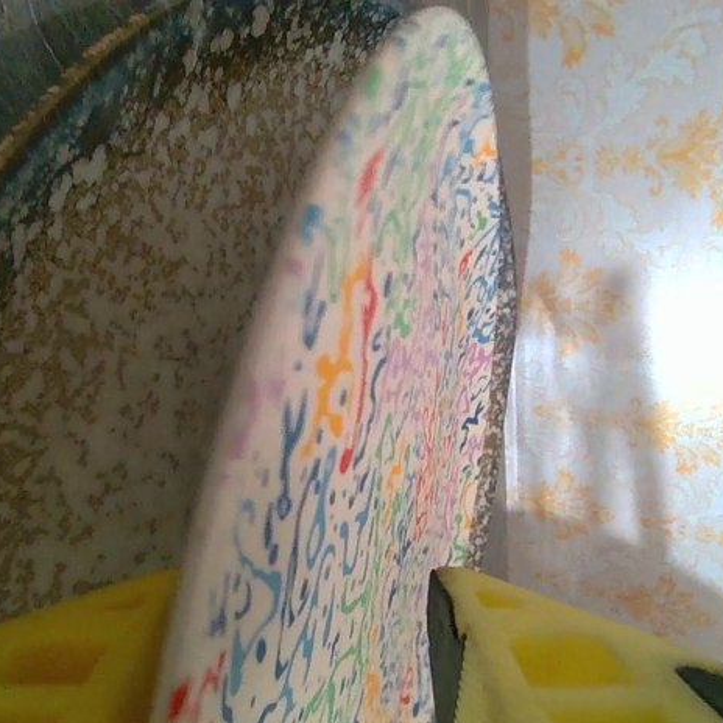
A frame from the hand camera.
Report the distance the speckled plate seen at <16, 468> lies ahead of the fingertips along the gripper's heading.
about 0.8 cm
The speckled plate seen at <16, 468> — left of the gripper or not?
yes
